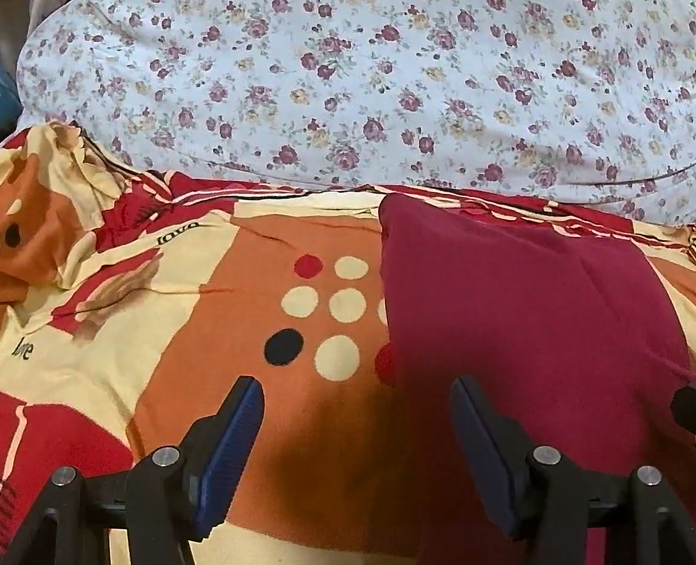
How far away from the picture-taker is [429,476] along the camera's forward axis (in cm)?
12.9

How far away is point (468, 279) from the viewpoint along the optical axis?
20.0 centimetres

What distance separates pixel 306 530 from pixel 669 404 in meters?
0.201

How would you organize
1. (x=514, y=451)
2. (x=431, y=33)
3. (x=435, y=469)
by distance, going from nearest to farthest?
(x=514, y=451) < (x=435, y=469) < (x=431, y=33)

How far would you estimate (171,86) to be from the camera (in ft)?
1.455

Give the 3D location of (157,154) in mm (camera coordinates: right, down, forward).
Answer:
(-273, -183, 462)

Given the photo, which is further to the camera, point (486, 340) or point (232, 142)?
point (232, 142)

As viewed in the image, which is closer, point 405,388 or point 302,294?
point 405,388

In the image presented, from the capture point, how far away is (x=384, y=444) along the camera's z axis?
0.192m

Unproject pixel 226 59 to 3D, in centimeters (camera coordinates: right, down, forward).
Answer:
(-17.5, -31.6, 44.1)

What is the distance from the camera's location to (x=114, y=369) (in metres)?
0.223

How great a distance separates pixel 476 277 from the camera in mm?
200

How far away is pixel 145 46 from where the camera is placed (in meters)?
0.445

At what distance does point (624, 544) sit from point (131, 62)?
69.7 cm

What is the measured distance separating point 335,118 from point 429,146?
4.72 inches

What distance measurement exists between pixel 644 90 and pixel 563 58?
0.518 feet

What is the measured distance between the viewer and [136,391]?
0.215 meters

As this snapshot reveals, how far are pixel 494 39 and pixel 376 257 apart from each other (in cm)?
35.8

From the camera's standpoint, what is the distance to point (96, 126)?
459 millimetres

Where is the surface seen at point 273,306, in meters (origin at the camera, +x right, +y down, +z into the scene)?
(-0.057, 0.018, 0.282)

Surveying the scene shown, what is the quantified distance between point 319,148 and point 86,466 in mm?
410

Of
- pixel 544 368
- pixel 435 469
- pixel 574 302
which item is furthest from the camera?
pixel 574 302

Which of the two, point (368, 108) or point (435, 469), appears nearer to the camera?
point (435, 469)
